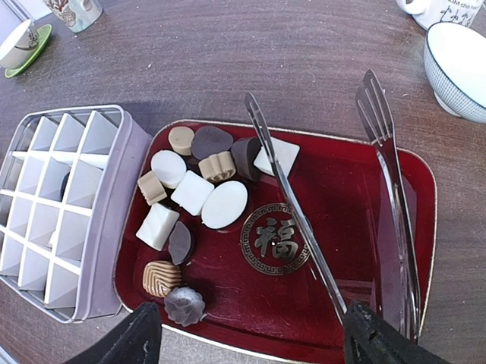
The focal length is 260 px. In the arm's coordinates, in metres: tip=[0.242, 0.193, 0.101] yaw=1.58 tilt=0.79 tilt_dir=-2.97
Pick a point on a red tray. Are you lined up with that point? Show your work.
Red tray: pixel (269, 307)
Where the gripper would land if lowered vertically: (271, 297)
Offset right in the image ≈ -0.002 m
Offset up in the image ≈ -0.008 m
Image right, in the arm's axes = (cos(yaw), sin(yaw)) = (cos(1.58), sin(1.58)) = (-0.009, 1.000)
Image up, in the arm's axes = (-sin(yaw), cos(yaw)) = (-1.000, -0.009)
Move = offset right × image right + offset up × image up = -0.002 × (-0.009, 1.000) + (-0.008) × (-1.000, -0.009) = (0.008, -0.002) m
Target = tip + move = (0.242, 0.193) + (0.008, -0.002) = (0.250, 0.191) m
Length of the move = √(0.008² + (-0.002)²) = 0.008 m
Lined up (within 0.02 m)? 0.008 < 0.02, so yes
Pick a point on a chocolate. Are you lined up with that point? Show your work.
Chocolate: pixel (211, 140)
Where the gripper would land if lowered vertically: (271, 297)
Offset right in the image ≈ -0.041 m
Offset up in the image ≈ 0.121 m
Image right, in the arm's axes = (cos(yaw), sin(yaw)) = (cos(1.58), sin(1.58)) = (-0.009, 1.000)
Image up, in the arm's axes = (-sin(yaw), cos(yaw)) = (-1.000, -0.009)
Move = offset right × image right + offset up × image up = -0.041 × (-0.009, 1.000) + 0.121 × (-1.000, -0.009) = (-0.121, -0.042) m
Target = tip + move = (0.242, 0.193) + (-0.121, -0.042) = (0.121, 0.151) m
Length of the move = √((-0.121)² + (-0.042)²) = 0.128 m
Lined up (within 0.02 m)? 0.128 ≥ 0.02, so no
